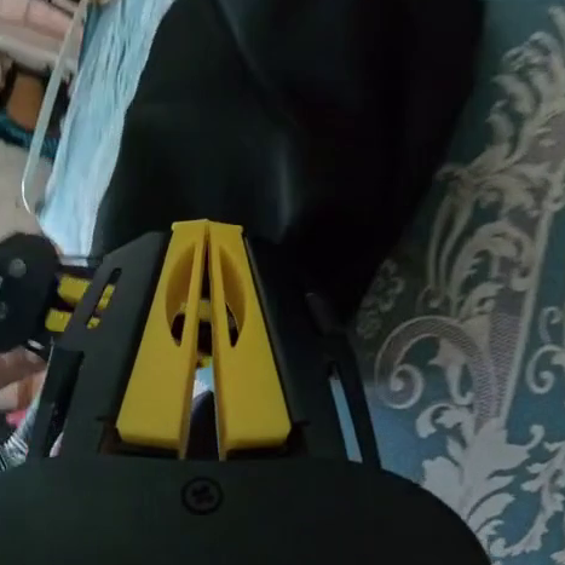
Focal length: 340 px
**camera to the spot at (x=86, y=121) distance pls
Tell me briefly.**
About 853 mm from the camera.

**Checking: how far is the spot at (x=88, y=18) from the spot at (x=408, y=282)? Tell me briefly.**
My estimate is 1521 mm.

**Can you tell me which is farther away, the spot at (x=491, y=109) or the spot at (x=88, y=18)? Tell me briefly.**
It's the spot at (x=88, y=18).

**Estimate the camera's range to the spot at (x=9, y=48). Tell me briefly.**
I'd estimate 1538 mm.

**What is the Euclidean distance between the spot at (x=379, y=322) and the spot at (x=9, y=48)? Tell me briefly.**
Straight line: 2975 mm.

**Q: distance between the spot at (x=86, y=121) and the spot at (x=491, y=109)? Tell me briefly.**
Best guess: 1068 mm.

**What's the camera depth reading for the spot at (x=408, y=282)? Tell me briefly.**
It's about 263 mm away.

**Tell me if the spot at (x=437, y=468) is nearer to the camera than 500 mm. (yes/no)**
Yes.

